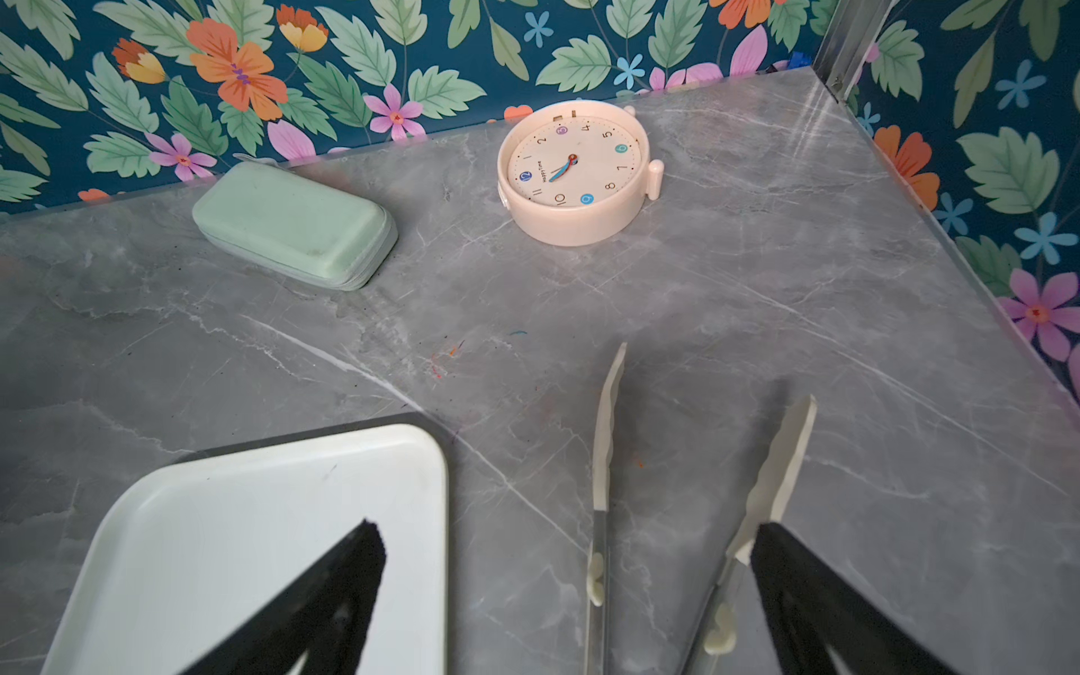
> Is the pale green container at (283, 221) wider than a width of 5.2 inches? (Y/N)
N
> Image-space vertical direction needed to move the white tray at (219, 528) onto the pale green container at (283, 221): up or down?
Up
